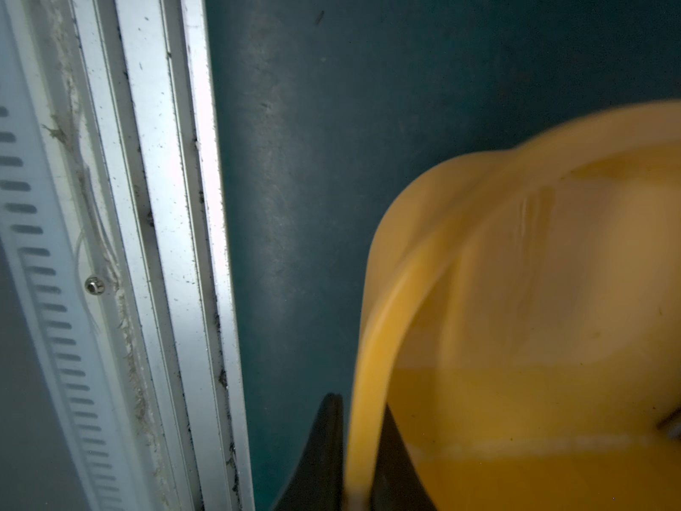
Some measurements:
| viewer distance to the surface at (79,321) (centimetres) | 18 |
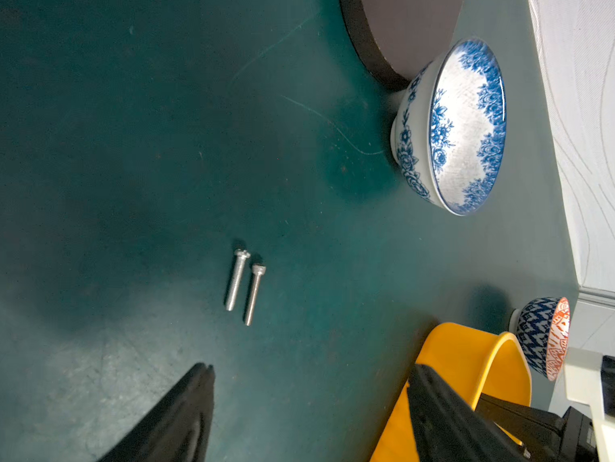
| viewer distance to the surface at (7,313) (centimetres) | 11 |
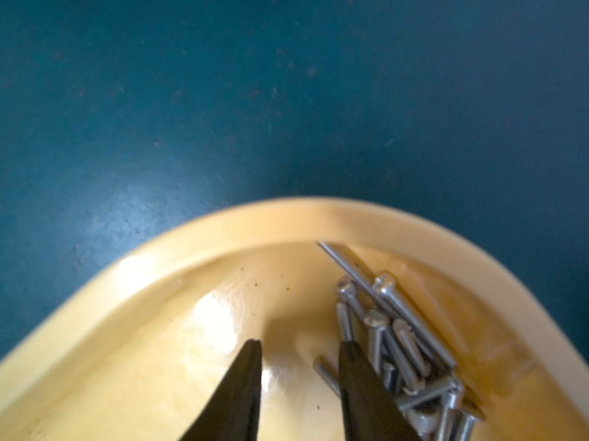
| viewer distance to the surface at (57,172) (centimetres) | 10 |
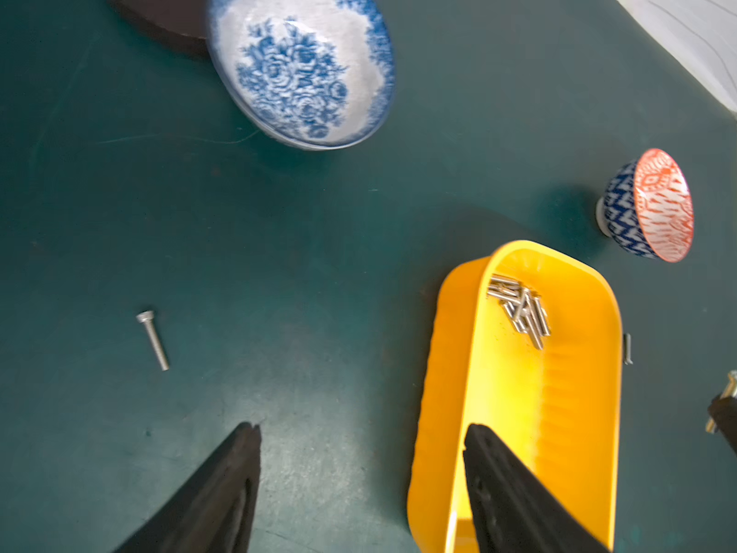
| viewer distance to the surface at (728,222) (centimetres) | 51 |
